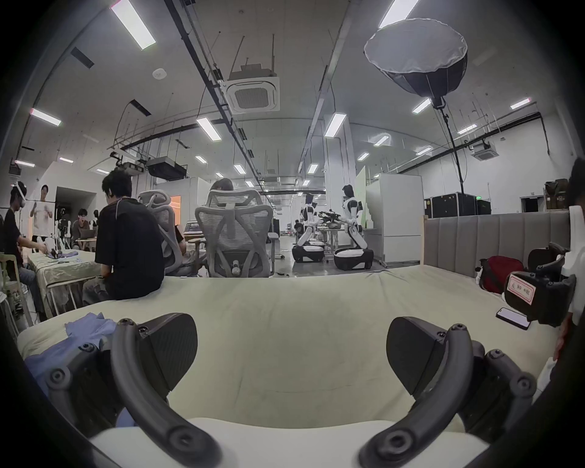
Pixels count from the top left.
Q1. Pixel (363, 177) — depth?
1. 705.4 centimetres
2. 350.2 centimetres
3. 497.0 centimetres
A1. 2

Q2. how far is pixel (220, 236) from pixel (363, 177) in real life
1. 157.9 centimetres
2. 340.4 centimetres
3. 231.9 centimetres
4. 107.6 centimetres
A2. 2

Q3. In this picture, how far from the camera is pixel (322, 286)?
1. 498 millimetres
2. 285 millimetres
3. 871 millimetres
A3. 3

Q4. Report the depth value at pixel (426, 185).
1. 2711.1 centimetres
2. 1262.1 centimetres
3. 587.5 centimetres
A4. 3

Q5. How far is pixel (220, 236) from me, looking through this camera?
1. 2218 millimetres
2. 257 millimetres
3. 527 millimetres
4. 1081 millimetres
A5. 4

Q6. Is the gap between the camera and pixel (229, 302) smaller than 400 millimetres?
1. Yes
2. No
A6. 2

